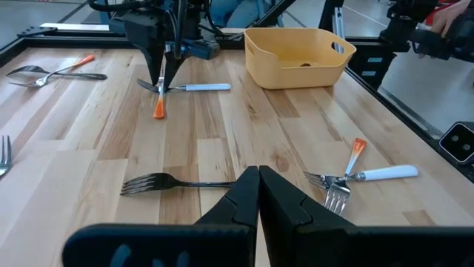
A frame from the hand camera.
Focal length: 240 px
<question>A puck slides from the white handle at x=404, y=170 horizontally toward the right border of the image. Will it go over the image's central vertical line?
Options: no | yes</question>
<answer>no</answer>
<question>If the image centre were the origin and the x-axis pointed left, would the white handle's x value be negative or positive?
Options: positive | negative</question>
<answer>negative</answer>
